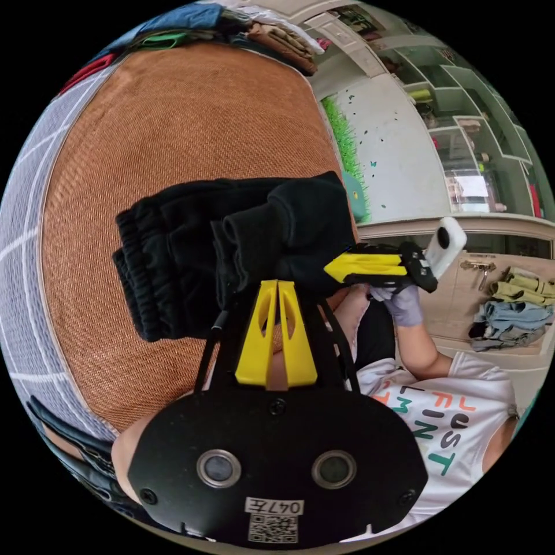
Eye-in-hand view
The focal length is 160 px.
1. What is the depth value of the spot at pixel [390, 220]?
1180 millimetres
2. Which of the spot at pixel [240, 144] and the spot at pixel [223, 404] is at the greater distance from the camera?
the spot at pixel [240, 144]
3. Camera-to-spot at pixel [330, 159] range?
435 millimetres
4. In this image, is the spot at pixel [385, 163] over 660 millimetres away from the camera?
yep
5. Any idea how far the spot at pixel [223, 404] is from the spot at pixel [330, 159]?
626 millimetres
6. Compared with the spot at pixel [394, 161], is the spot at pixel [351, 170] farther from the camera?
yep
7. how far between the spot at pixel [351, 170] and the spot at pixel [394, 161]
433 millimetres
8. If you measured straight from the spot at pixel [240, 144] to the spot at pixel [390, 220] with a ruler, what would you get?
1442 millimetres
